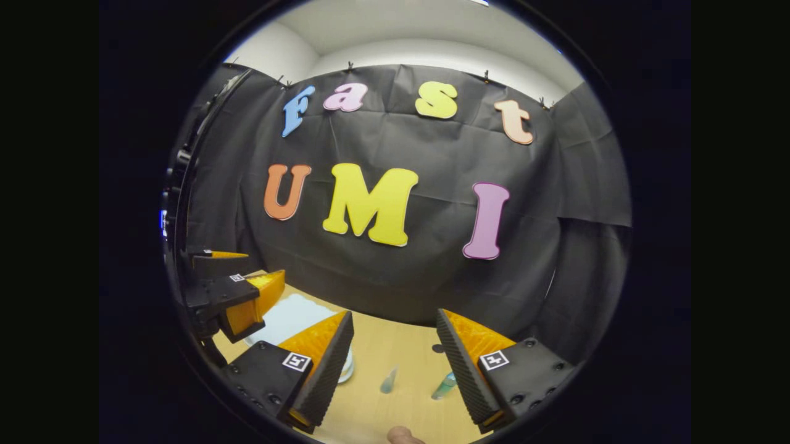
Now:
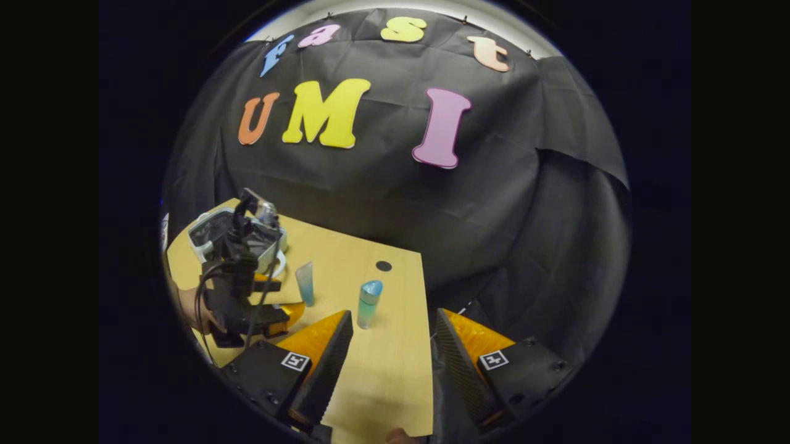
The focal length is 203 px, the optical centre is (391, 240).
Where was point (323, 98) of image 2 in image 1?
[368, 189]
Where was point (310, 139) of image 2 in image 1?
[357, 233]
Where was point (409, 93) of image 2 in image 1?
[455, 187]
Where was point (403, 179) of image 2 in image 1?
[453, 273]
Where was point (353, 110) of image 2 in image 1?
[404, 207]
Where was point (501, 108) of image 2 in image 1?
[530, 187]
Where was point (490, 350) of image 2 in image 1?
on the gripper
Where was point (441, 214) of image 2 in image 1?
[486, 298]
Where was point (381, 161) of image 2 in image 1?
[432, 256]
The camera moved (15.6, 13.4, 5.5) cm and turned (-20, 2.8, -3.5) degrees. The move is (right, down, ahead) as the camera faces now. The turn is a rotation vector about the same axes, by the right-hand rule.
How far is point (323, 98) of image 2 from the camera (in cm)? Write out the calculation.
Same point in image 1: (368, 189)
Lens distortion: too large to triangulate
Depth by eye ≈ 56.8 cm
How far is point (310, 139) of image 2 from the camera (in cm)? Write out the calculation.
Same point in image 1: (357, 233)
Lens distortion: too large to triangulate
Depth by eye ≈ 65.3 cm
